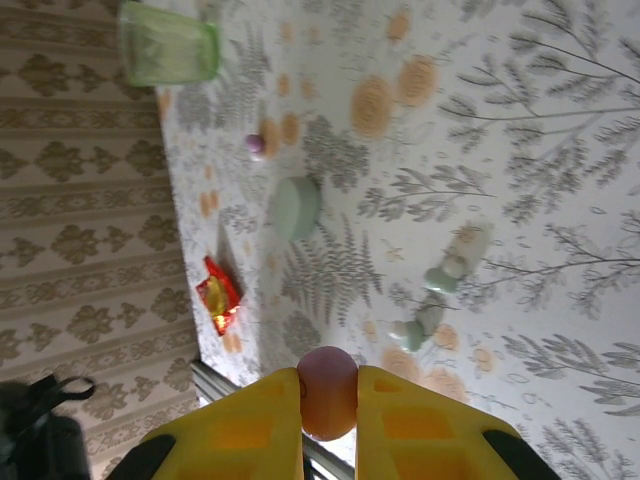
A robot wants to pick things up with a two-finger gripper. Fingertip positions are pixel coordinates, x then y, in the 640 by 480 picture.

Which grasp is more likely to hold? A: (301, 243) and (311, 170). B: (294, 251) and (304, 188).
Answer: A

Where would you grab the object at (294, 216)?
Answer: [[297, 171], [312, 243]]

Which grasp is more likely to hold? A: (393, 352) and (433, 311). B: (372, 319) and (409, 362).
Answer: A

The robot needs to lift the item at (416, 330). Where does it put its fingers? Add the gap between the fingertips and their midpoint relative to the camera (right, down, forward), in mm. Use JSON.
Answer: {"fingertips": [[392, 310], [432, 357]], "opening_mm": 42, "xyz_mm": [61, 64, 268]}

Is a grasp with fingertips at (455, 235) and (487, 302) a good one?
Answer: No

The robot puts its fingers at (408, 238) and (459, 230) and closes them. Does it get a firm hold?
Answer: No

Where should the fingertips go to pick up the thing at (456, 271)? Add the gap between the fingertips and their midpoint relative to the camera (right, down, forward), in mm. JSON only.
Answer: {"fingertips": [[436, 243], [461, 308]], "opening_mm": 42, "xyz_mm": [77, 22, 237]}

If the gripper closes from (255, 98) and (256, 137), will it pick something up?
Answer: No

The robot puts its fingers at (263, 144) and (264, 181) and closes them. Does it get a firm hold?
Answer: No

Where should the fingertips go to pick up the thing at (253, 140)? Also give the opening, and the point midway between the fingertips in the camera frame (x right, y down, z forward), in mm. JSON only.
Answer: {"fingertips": [[258, 128], [259, 166]], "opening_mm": 38, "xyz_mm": [-66, -94, 402]}

